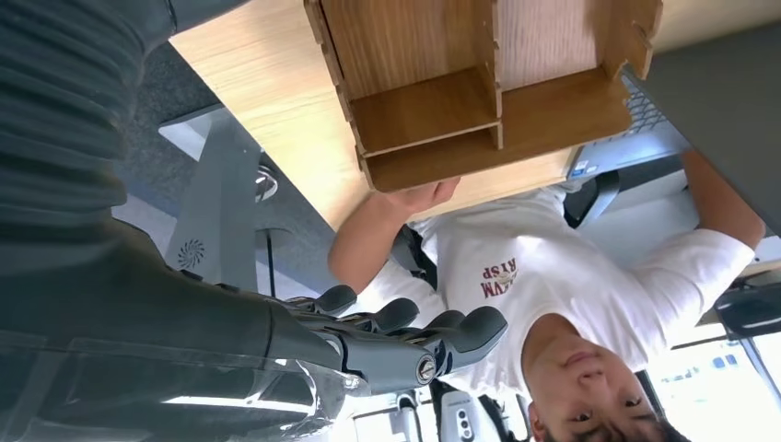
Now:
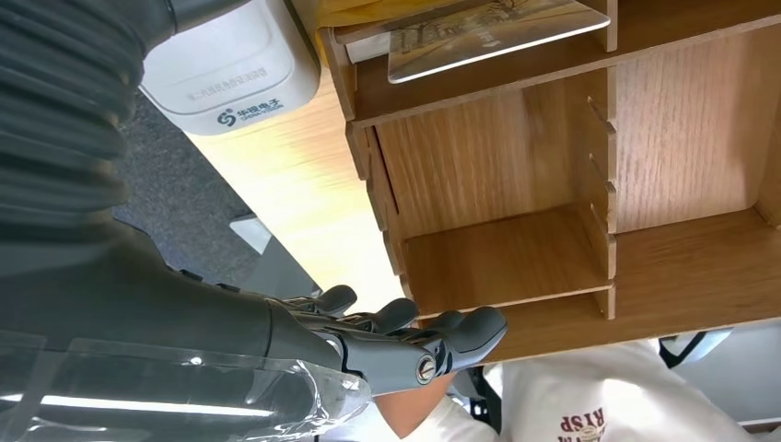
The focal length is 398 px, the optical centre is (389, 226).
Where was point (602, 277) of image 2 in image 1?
[493, 116]
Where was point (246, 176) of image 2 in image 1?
[205, 55]
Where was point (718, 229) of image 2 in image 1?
[576, 83]
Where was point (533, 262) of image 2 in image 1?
[447, 110]
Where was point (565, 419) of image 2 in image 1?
[487, 269]
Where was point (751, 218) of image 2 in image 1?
[599, 73]
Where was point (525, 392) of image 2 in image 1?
[455, 254]
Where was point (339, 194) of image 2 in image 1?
[289, 71]
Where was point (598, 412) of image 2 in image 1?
[511, 261]
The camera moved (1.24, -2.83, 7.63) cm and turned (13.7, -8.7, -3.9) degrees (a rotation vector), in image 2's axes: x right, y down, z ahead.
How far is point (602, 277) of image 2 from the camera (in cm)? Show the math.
In image 1: (493, 116)
Lens distortion: small
With the camera's turn undone = (493, 116) rotated by (-13.7, 8.7, 3.9) degrees = (560, 220)
Disparity in y = 220 − 277 = -57 px
Pixels from centre = 220 − 226 = -6 px
Depth = (focal length × move down − pixels from centre × move ahead) / disparity = (398 × (-2.83) − (-6) × 7.63) / (-57) = (-1126.34 − (-45.78)) / (-57) = -1080.56 / (-57) = 19.0 cm
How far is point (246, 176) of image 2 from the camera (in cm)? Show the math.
In image 1: (205, 55)
Lens distortion: small
With the camera's turn undone = (205, 55) rotated by (-13.7, 8.7, 3.9) degrees = (291, 156)
Disparity in x = 291 − 246 = 45 px
Pixels from centre = 291 − 389 = -98 px
Depth = (focal length × move right − pixels from centre × move ahead) / disparity = (398 × 1.24 − (-98) × 7.63) / 45 = (493.52 − (-747.74)) / 45 = 1241.26 / 45 = 27.6 cm
